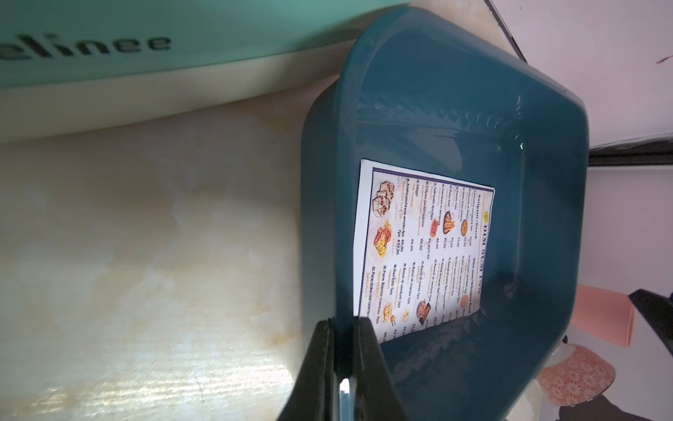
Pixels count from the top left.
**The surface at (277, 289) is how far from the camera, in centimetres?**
It's 14.5 cm away.

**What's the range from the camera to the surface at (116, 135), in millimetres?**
About 98 mm from the camera.

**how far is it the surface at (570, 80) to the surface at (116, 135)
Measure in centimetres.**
Roughly 57.2 cm in a straight line.

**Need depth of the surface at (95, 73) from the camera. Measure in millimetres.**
65 mm from the camera.

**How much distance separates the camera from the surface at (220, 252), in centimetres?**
It's roughly 12.5 cm from the lens.

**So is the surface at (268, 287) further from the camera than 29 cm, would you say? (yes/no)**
No.

